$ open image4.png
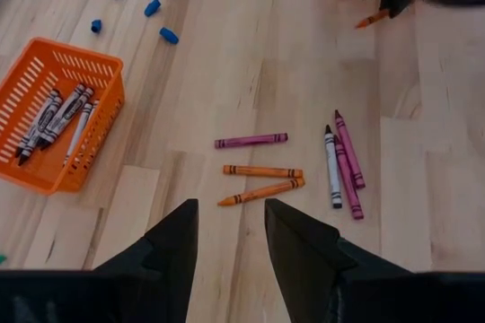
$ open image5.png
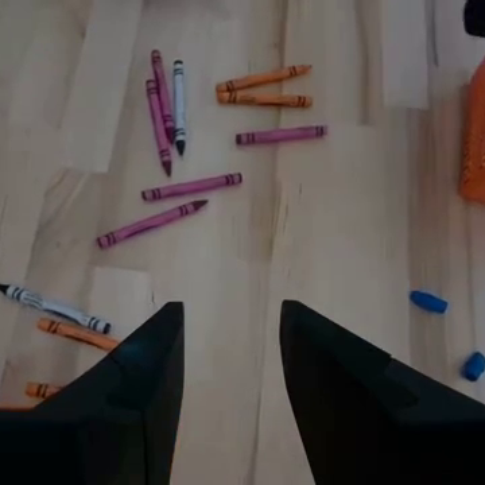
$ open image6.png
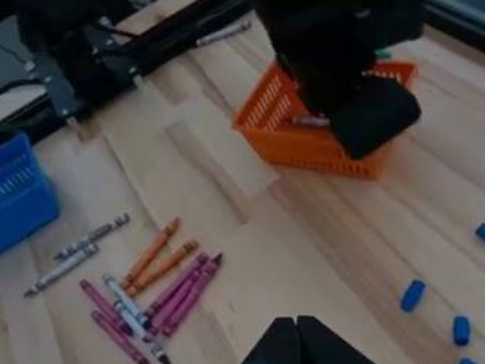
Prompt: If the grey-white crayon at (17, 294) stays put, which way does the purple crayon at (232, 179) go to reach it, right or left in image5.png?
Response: left

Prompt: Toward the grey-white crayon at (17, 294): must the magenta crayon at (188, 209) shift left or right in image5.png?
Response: left

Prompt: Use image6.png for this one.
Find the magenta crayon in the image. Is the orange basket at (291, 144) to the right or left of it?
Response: right

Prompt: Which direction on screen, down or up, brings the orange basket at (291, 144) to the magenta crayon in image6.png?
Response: down

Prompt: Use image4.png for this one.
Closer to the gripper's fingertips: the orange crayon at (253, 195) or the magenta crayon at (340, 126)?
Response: orange crayon

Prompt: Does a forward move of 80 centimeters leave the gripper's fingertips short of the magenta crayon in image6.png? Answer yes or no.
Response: No

